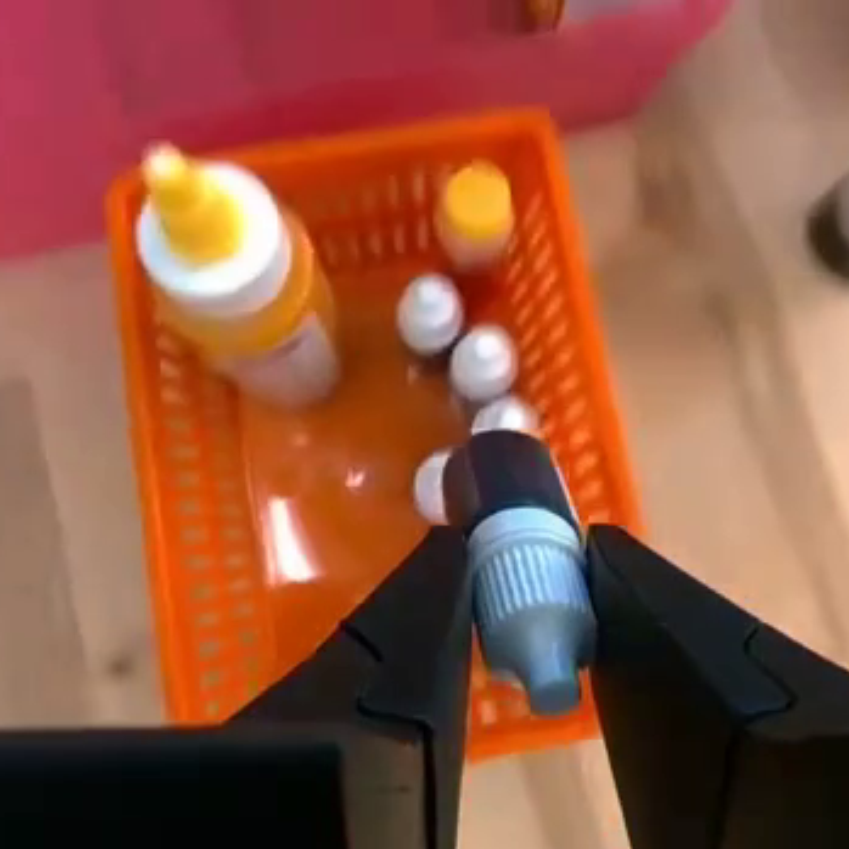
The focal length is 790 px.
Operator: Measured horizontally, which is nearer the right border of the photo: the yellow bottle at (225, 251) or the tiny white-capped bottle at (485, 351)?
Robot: the tiny white-capped bottle
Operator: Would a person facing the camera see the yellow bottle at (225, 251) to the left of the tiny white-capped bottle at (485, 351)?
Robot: no
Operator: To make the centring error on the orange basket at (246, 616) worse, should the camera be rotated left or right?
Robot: right
